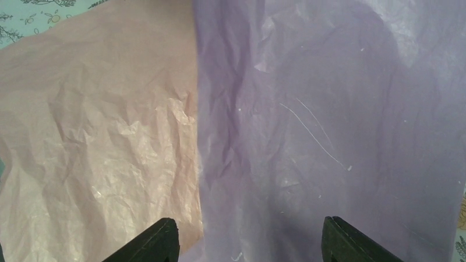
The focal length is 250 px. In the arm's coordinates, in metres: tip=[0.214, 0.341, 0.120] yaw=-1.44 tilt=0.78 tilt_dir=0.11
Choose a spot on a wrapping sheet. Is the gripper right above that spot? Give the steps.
Wrapping sheet: pixel (98, 77)
Spot straight below the gripper: (252, 230)
Error right in the picture ≈ -0.148 m
Error up in the picture ≈ 0.140 m
Picture right, in the arm's axes = (cos(yaw), sin(yaw)) = (cos(-1.44), sin(-1.44)) = (0.130, -0.991)
Picture up, in the arm's axes = (-sin(yaw), cos(yaw)) = (0.991, 0.130)
Move = error right · picture right + error up · picture up = -0.148 · (0.130, -0.991) + 0.140 · (0.991, 0.130) = (0.119, 0.165) m
Target = tip + move = (0.214, 0.341) + (0.119, 0.165) = (0.333, 0.506) m
Length of the move = √(0.119² + 0.165²) = 0.203 m
Lined up (within 0.02 m)? 0.203 ≥ 0.02, so no
